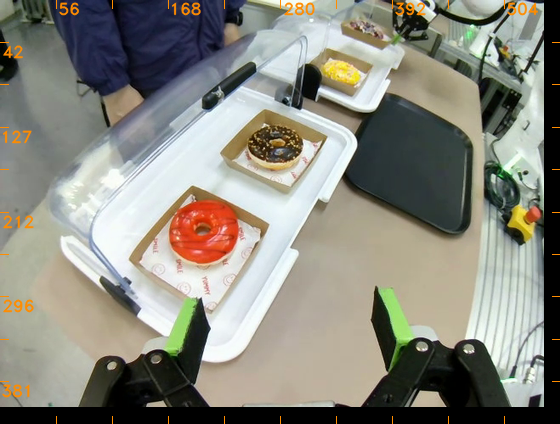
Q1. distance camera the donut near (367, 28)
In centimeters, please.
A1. It's about 74.9 cm away.

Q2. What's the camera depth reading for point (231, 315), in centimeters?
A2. Somewhere near 36.4 cm.

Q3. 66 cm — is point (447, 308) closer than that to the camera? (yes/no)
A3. yes

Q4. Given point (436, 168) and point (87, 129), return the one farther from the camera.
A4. Point (87, 129) is the farther one.

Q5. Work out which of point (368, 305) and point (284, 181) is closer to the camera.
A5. Point (368, 305) is nearer.

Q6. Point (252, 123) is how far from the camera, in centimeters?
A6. Roughly 52.3 cm from the viewpoint.

